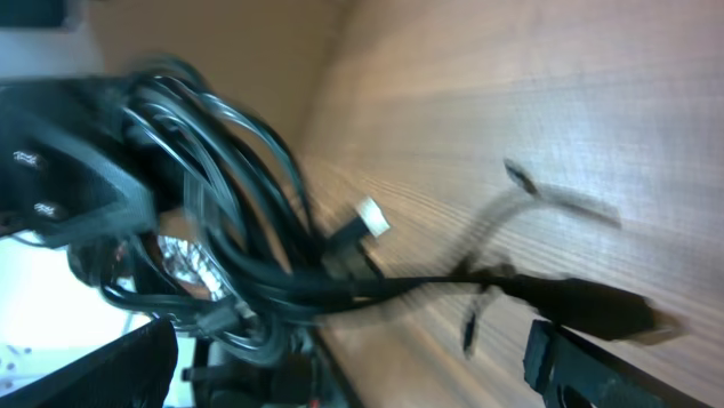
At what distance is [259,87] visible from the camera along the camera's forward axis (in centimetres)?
87.1

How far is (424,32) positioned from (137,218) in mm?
499

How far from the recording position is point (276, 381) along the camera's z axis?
1.318ft

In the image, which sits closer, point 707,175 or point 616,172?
point 707,175

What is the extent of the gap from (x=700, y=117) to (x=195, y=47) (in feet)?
2.864

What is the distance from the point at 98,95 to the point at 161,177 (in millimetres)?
56

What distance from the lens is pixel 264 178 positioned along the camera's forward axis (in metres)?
0.092

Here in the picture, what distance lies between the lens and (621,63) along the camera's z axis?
0.851 ft

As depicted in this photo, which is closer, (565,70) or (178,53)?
(565,70)

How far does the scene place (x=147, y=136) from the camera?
0.374ft

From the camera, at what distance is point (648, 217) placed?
21.8 cm

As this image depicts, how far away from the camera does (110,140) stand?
0.409 feet

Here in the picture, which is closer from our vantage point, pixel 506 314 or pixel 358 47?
pixel 506 314

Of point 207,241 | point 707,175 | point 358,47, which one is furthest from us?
point 358,47

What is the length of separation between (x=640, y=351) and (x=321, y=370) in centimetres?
33.0

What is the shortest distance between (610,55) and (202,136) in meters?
0.295

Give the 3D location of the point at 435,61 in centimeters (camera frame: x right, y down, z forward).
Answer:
(9.4, -18.3, 47.4)

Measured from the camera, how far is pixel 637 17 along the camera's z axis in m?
0.259

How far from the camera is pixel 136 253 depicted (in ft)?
0.477

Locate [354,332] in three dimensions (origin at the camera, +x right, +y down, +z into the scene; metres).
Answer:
(-0.009, 0.156, 0.451)

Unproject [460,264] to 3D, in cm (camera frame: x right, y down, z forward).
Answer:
(8.9, 5.4, 33.4)

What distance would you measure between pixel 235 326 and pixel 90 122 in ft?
0.293

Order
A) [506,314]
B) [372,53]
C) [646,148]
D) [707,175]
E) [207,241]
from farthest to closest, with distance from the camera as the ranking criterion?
[372,53] > [506,314] > [646,148] > [707,175] > [207,241]
